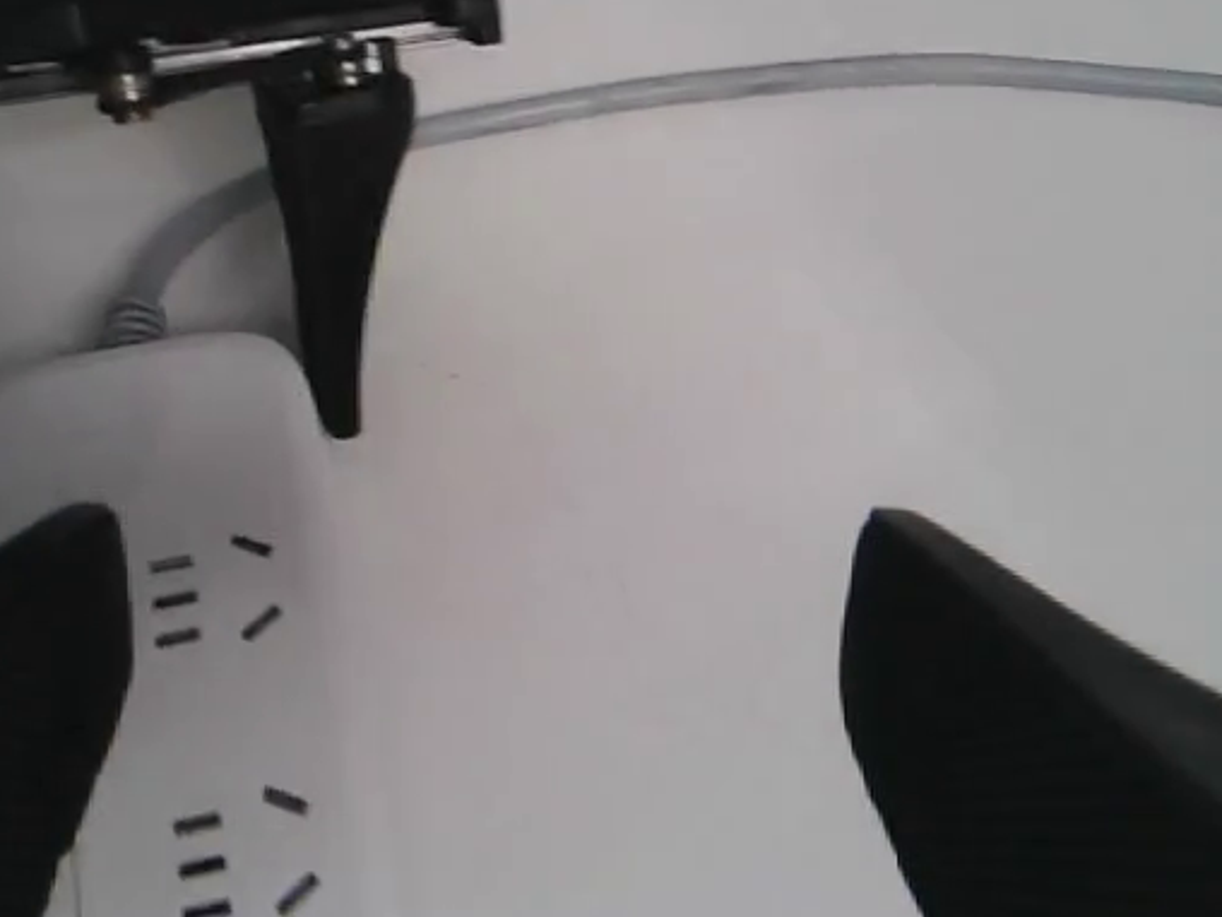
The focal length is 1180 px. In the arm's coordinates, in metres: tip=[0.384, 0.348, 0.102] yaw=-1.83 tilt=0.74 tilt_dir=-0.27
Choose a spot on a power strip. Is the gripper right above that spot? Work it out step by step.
Power strip: at (215, 841)
Going straight down, the gripper lands at: (462, 725)
Gap right in the picture ~ -0.040 m
Gap up in the picture ~ -0.020 m
Picture right, in the arm's axes = (cos(yaw), sin(yaw)) = (cos(-1.83), sin(-1.83)) = (-0.256, -0.967)
Picture up, in the arm's axes = (-sin(yaw), cos(yaw)) = (0.967, -0.256)
Move = gap right * picture right + gap up * picture up = -0.040 * (-0.256, -0.967) + (-0.020) * (0.967, -0.256) = (-0.009, 0.044) m
Target = tip + move = (0.384, 0.348) + (-0.009, 0.044) = (0.375, 0.392) m
Distance to move = sqrt((-0.009)**2 + 0.044**2) = 0.045 m
Lined up (within 0.02 m)? 0.045 >= 0.02, so no
